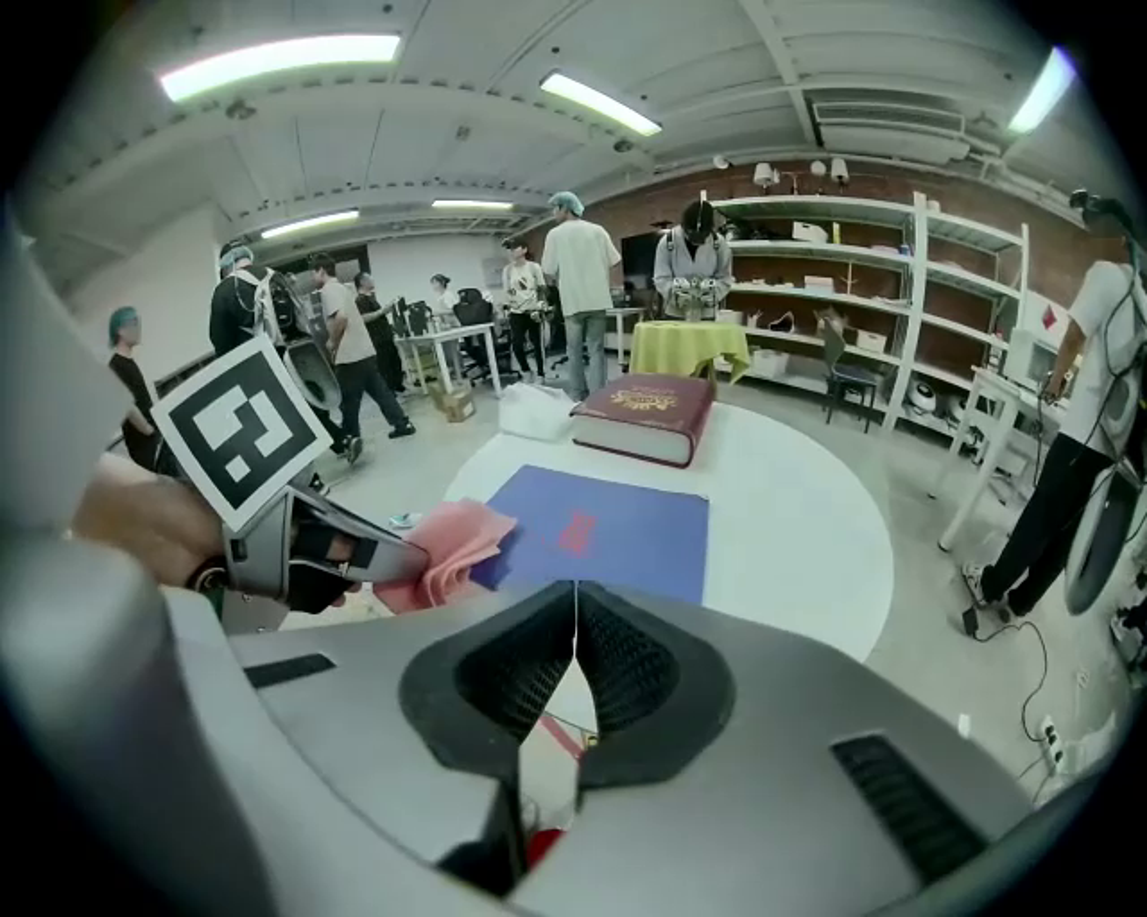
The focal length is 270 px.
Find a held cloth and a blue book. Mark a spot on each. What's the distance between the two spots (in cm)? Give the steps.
Held cloth: at (448, 545), depth ≈ 19.8 cm
Blue book: at (601, 529), depth ≈ 23.1 cm
Offset across the image ≈ 12.3 cm
Depth offset = 23.1 - 19.8 = 3.3 cm
Distance = √(offset across the image² + depth offset²) = √(12.3² + 3.3²) = 12.7 cm
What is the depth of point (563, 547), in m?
0.219
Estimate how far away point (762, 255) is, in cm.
208.8
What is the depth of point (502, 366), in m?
3.557
